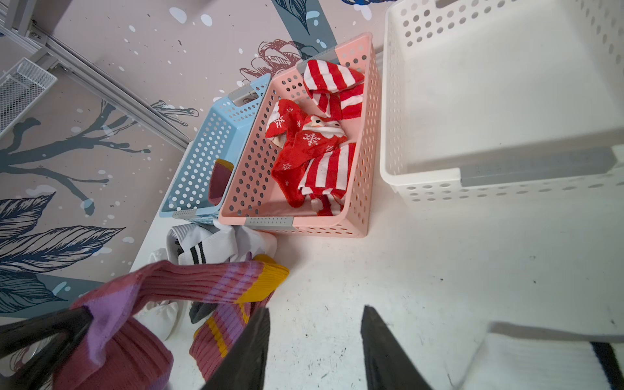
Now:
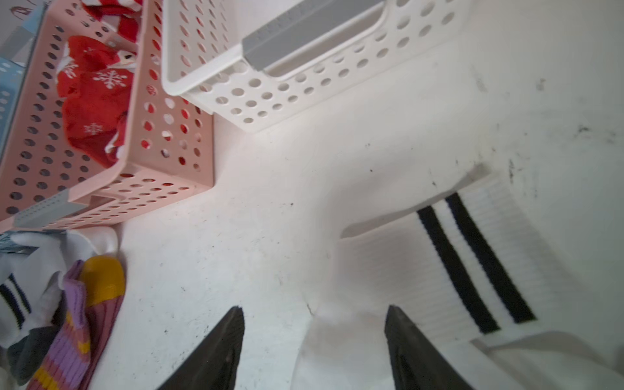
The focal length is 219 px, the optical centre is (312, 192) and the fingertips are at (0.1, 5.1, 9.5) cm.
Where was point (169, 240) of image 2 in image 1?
[319, 263]
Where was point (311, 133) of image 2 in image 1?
[470, 225]
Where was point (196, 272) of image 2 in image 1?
[340, 299]
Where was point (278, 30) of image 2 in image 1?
[499, 172]
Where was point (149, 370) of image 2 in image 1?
[288, 359]
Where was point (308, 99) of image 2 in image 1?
[475, 199]
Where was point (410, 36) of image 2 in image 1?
[606, 184]
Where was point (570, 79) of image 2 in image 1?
out of view
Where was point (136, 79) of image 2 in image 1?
[355, 160]
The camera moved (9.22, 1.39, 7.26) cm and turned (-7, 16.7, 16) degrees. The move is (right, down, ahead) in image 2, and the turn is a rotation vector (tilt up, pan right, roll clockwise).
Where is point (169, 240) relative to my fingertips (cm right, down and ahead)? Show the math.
In image 1: (319, 263)
Lens distortion: small
Without the rotation = (319, 263) rotated by (7, -16.7, -16) degrees = (271, 240)
Disparity in x = 271 - 169 = 102 px
Pixels from centre = 271 - 312 = -41 px
Depth = (focal length · move right - pixels from centre · move ahead) / disparity = (219 · 9.22 - (-41) · 7.26) / 102 = (2019.18 - (-297.66)) / 102 = 2316.84 / 102 = 22.7 cm
Right of the camera ≈ -14.9 cm
Down from the camera ≈ 4.6 cm
Offset = (right, down, depth) - fingertips = (-14.9, 4.6, 22.7) - (0.1, 5.1, 9.5) = (-15.0, -0.5, 13.2) cm
Would the fingertips close on that exact spot? no
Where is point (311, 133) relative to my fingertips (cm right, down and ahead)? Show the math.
In image 1: (470, 225)
Lens distortion: small
Without the rotation = (470, 225) rotated by (7, -16.7, -16) degrees = (387, 165)
Disparity in x = 387 - 311 = 76 px
Pixels from centre = 387 - 312 = 75 px
Depth = (focal length · move right - pixels from centre · move ahead) / disparity = (219 · 9.22 - 75 · 7.26) / 76 = (2019.18 - 544.5) / 76 = 1474.68 / 76 = 19.4 cm
Right of the camera ≈ -0.1 cm
Down from the camera ≈ -4.9 cm
Offset = (right, down, depth) - fingertips = (-0.1, -4.9, 19.4) - (0.1, 5.1, 9.5) = (-0.2, -10.0, 9.9) cm
Would the fingertips close on that exact spot? no
